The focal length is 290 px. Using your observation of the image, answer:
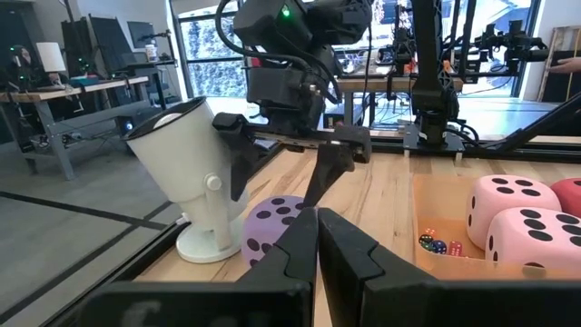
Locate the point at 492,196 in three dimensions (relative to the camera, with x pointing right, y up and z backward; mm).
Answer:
(235, -35, -342)

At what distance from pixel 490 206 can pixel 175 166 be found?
1.205ft

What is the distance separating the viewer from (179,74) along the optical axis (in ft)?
16.656

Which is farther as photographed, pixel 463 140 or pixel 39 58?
pixel 39 58

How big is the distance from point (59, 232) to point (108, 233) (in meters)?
0.397

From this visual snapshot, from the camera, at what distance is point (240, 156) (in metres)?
0.334

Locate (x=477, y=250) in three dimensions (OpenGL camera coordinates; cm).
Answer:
(23.3, -10.5, -36.5)

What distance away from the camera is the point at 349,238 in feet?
0.258

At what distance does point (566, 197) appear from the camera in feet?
1.113

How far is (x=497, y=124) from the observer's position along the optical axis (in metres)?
2.900

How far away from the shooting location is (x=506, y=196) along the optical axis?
33.5 cm

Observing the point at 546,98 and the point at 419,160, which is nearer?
the point at 419,160

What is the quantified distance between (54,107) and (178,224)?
3.338 m

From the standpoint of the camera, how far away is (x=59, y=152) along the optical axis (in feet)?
9.259

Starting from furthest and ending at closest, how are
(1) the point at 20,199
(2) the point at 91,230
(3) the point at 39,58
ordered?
(3) the point at 39,58, (1) the point at 20,199, (2) the point at 91,230

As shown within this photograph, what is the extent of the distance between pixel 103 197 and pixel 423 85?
2699 millimetres

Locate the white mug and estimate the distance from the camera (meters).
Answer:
(195,173), 0.341 meters

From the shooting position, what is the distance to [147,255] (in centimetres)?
38.9
